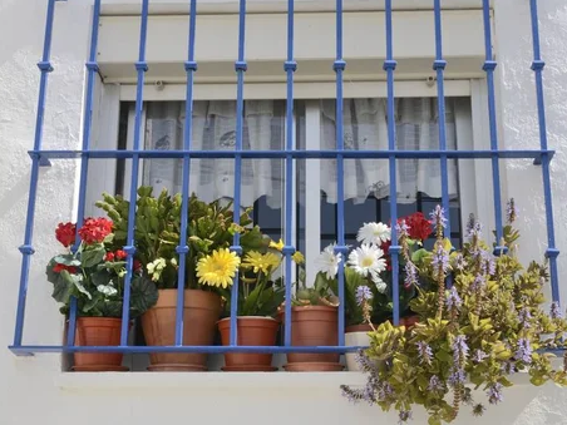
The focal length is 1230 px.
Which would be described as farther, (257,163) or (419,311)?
(257,163)

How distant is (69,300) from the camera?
14.7ft

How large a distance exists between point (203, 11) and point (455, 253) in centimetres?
161

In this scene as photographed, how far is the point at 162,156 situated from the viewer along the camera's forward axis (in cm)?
473

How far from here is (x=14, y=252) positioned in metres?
4.72

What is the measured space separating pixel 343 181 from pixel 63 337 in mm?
1216

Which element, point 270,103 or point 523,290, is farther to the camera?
point 270,103

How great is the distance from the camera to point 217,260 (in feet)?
14.9

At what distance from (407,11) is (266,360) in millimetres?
1622

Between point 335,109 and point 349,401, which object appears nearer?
point 349,401

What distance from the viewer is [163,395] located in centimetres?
442

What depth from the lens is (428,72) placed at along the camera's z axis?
5.26m

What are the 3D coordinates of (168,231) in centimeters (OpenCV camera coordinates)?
(-44, 7, 469)

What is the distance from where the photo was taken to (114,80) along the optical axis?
5305 mm

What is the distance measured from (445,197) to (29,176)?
1.62 m

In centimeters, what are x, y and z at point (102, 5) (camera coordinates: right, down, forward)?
(-76, -87, 515)

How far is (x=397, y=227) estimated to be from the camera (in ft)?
14.9

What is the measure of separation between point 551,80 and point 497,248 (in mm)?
795

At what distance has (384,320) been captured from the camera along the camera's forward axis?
4.53m

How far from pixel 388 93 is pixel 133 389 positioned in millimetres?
1504

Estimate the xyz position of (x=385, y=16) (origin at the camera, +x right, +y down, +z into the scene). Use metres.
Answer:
(0.42, -0.80, 5.03)
